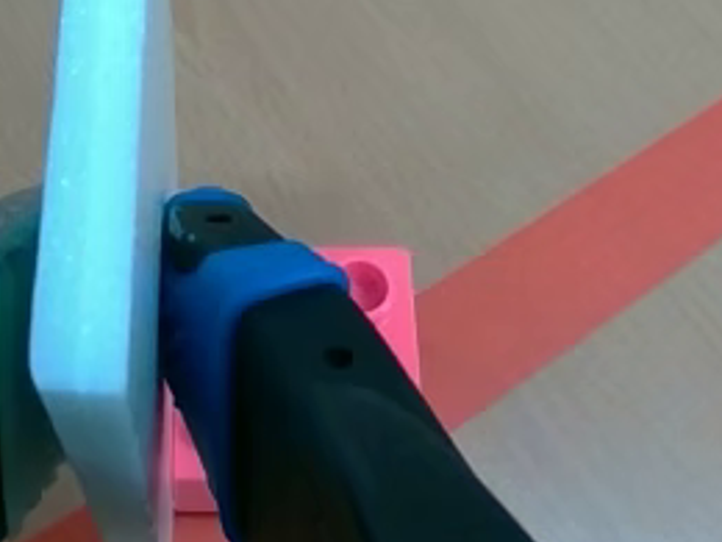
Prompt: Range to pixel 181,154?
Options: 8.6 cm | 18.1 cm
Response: 18.1 cm

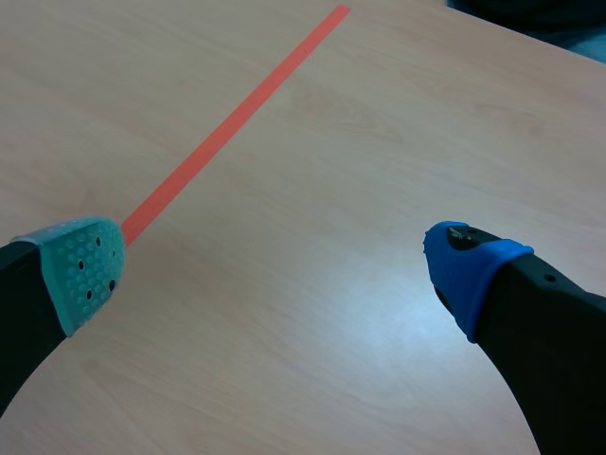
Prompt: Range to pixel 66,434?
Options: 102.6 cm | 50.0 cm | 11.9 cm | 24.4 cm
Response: 24.4 cm

